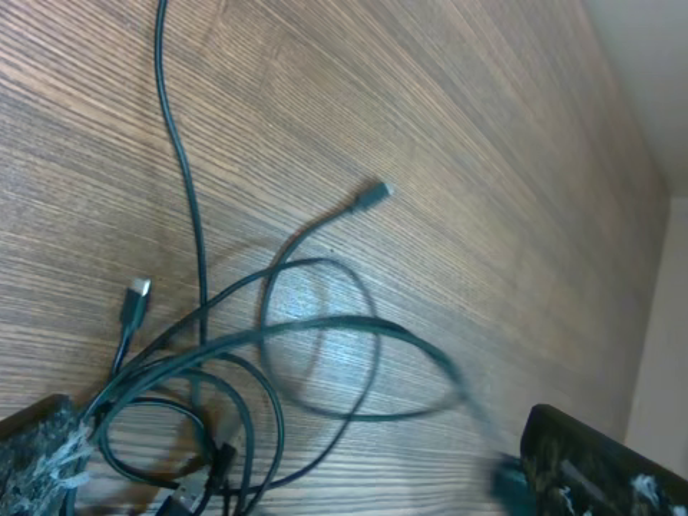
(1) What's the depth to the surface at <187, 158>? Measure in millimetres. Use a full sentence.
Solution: The camera sees the surface at <187, 158> at a depth of 218 millimetres.
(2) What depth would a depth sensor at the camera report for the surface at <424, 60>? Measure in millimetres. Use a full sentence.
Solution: The depth at the surface at <424, 60> is 341 millimetres.
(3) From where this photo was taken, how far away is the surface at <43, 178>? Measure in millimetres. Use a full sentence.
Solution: Measured from the camera, the surface at <43, 178> is 175 millimetres away.
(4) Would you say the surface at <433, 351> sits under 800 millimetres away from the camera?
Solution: yes
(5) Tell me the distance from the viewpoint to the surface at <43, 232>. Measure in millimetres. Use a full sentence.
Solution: The surface at <43, 232> sits 177 millimetres from the camera.
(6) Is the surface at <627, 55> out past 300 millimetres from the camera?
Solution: yes
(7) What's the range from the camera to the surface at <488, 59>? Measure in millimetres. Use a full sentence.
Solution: Judging by eye, the surface at <488, 59> is 403 millimetres from the camera.
